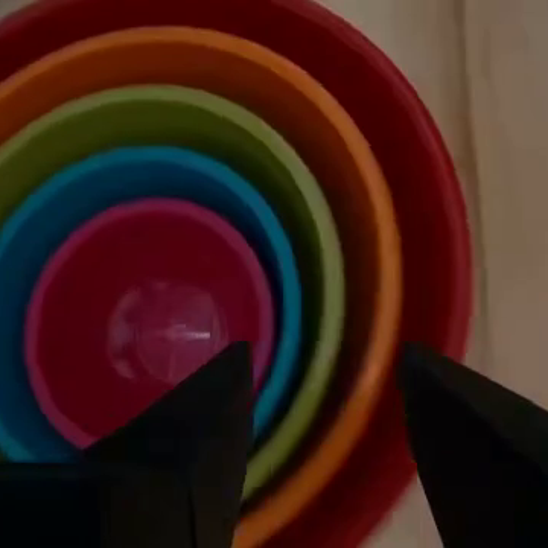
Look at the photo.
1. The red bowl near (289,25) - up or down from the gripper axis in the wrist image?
up
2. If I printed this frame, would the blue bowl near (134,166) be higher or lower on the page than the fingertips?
higher
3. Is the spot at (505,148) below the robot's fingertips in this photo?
no
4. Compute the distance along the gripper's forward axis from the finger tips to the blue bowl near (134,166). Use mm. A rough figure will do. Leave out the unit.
127
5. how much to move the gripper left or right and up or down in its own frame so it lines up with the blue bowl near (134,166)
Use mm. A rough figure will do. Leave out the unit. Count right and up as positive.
(-72, 24)
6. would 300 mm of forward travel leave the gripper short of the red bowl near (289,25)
no
